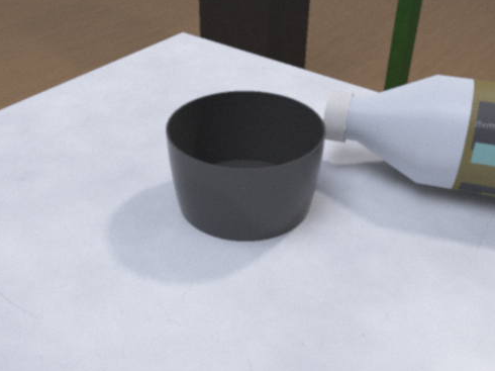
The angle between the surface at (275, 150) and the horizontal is 82 deg.
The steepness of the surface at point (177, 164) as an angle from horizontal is 86 deg.
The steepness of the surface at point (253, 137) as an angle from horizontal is 83 deg.
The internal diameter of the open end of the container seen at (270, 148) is 8 cm.
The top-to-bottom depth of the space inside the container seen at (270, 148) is 4 cm.
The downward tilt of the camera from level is 35 deg.
